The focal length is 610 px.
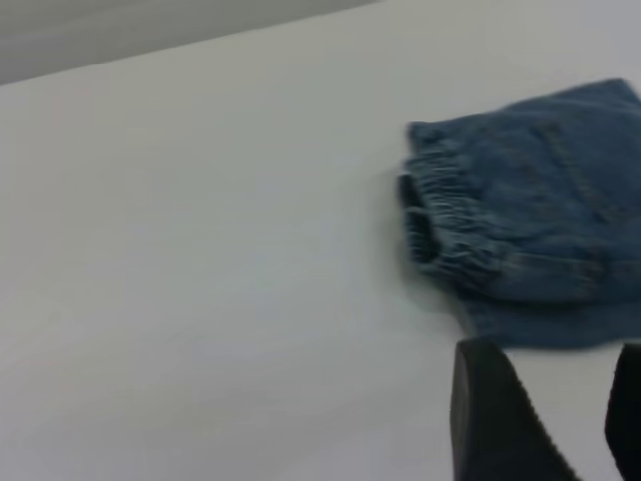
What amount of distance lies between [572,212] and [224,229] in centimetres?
28.7

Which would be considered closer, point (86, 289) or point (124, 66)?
point (86, 289)

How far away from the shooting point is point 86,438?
41.9cm

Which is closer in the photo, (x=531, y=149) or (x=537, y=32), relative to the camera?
(x=531, y=149)

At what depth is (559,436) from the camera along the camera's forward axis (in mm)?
427

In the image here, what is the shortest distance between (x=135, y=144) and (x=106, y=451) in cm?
29.5

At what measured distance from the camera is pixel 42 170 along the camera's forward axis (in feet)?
1.854

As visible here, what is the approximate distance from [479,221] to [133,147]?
329 mm

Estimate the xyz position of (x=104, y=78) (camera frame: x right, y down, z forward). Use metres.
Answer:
(-0.234, -0.179, 0.650)

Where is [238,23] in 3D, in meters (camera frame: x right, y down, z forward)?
(-0.104, -0.265, 0.725)

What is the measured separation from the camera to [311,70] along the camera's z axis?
0.662 meters

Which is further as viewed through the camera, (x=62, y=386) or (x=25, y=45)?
(x=25, y=45)

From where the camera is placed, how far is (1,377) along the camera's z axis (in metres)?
0.444

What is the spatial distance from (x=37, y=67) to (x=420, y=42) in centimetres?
42.1

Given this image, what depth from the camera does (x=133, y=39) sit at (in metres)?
0.702

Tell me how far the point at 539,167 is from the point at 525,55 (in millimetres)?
209

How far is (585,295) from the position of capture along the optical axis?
460 mm

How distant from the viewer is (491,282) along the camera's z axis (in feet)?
1.497

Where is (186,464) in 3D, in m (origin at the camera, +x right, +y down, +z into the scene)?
(-0.093, 0.143, 0.410)

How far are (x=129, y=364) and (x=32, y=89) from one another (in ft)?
1.131

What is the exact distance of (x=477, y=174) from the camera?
20.88 inches
